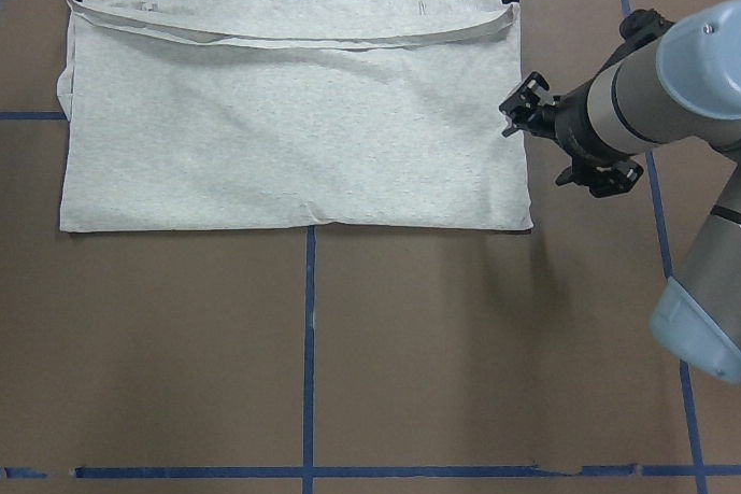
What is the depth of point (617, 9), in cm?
96.0
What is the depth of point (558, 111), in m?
0.680
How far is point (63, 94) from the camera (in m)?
0.884
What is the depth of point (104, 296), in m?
0.820
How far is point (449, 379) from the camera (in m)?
0.790
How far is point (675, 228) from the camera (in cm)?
85.5
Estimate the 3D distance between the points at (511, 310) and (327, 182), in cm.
24.8
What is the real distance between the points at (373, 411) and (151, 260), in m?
0.292
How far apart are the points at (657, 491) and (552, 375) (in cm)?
14.9
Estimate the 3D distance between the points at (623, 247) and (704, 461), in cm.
23.4
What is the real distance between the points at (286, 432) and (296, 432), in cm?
1.0
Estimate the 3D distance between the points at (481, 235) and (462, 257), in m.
0.036
